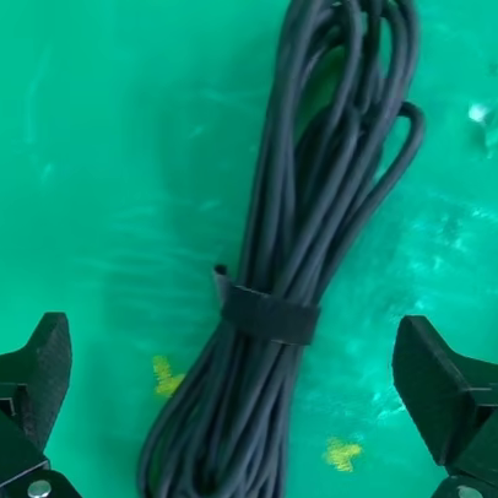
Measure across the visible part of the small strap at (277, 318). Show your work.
True size ≈ 2.9 cm
Edge pixels: (218, 293), (313, 334)
Size in pixels = √((313 − 218)² + (334 − 293)²) = 103 px
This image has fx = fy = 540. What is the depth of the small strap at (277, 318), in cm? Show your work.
Depth = focal length × true size ÷ size in pixels = 540 × 2.9 ÷ 103 = 15.2 cm
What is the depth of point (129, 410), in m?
0.181
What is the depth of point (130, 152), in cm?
16.5
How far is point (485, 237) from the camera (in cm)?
16.5
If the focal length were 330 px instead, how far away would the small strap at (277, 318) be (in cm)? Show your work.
Depth = focal length × true size ÷ size in pixels = 330 × 2.9 ÷ 103 = 9.3 cm
